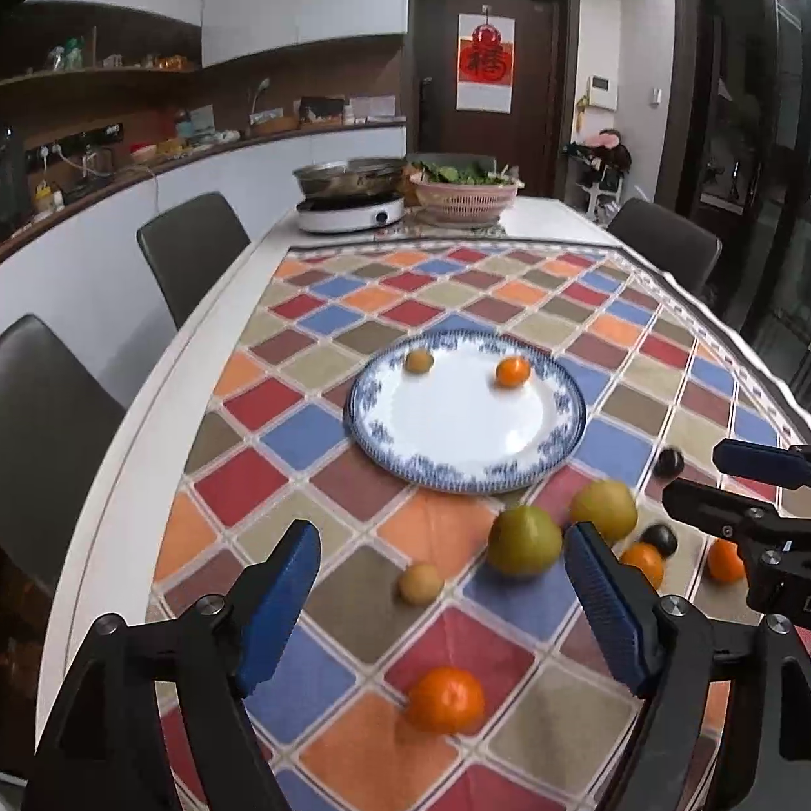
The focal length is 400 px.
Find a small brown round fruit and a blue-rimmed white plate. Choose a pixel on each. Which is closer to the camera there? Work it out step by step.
Small brown round fruit: pixel (419, 582), depth ≈ 22.5 cm
Blue-rimmed white plate: pixel (444, 428), depth ≈ 34.5 cm
Comparison: 22.5 < 34.5
Closer: small brown round fruit
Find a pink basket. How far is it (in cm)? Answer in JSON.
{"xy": [448, 204], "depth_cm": 73.6}
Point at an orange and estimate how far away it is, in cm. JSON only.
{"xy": [448, 702], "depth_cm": 16.3}
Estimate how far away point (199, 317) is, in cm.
51.2
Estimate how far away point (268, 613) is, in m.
0.077
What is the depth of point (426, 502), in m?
0.293
